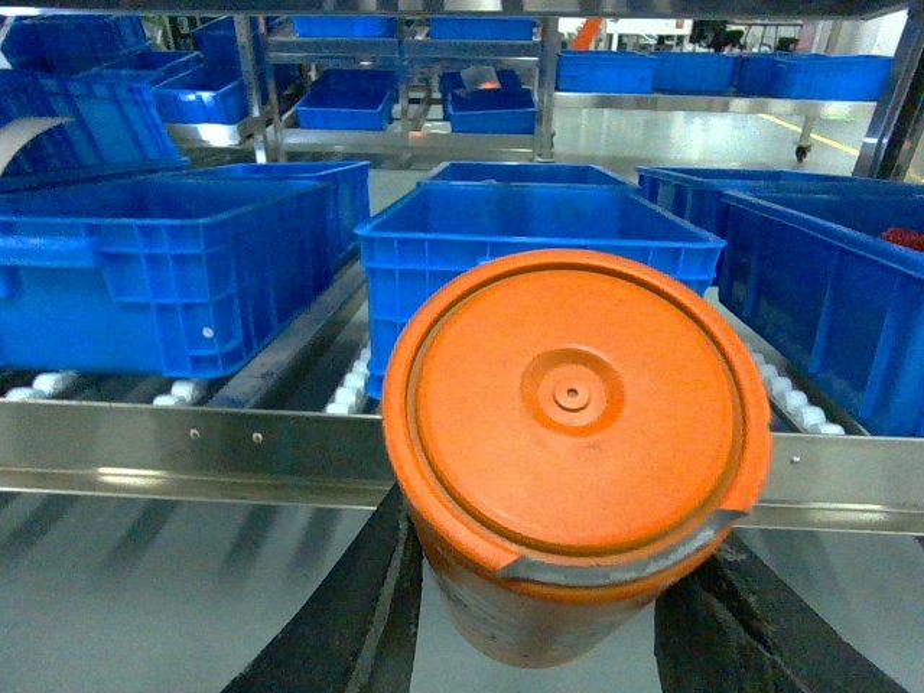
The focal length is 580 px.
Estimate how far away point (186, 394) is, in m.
0.589
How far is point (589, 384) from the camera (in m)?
0.067
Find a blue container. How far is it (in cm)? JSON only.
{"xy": [396, 241], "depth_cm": 49.9}
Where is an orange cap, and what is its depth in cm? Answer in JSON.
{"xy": [575, 407], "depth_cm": 6.6}
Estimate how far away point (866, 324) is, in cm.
52.5
